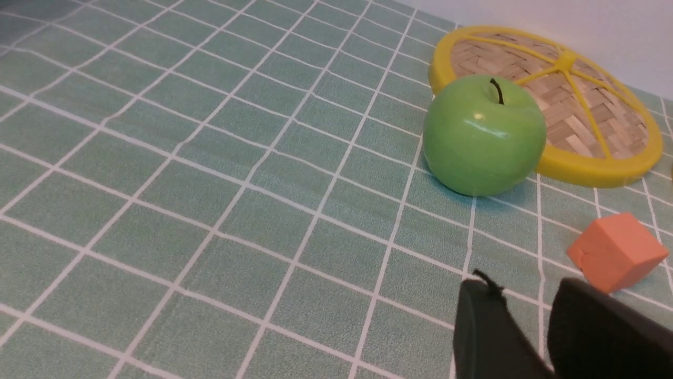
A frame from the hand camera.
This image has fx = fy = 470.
**Question:** The point at 18,52 is how far from the camera? Roughly is fine. Tell me briefly.
**Answer:** Its depth is about 32 centimeters.

**Question:** Can you tell me whether the point at 171,62 or the orange block is closer to the camera? Tell me briefly.
**Answer:** The orange block sits closer.

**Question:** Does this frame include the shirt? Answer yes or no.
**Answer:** no

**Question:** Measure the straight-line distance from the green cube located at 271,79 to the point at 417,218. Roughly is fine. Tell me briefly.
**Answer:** This photo doesn't show any green cube.

**Question:** How far is the point at 177,141 from me, looking through this camera? Roughly is fine. Tell me briefly.
**Answer:** Looks like 30 centimeters.

